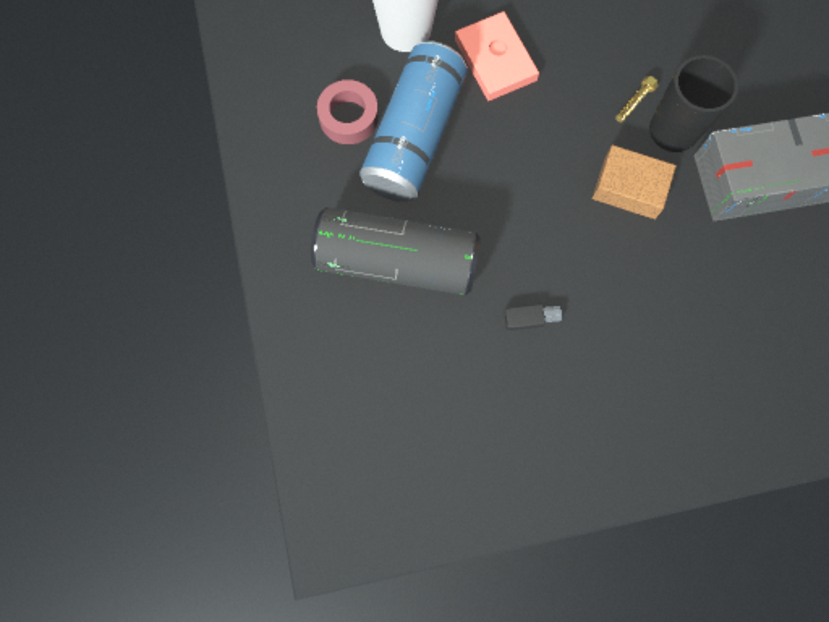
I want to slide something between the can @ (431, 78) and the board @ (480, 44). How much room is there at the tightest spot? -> 1.5 centimeters.
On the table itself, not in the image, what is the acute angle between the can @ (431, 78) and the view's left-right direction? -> 70 degrees.
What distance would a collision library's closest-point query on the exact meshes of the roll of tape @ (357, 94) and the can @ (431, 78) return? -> 1.0 centimeters.
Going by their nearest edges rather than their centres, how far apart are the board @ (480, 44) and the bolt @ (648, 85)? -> 8.0 centimeters.
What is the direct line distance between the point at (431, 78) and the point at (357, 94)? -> 7.6 centimeters.
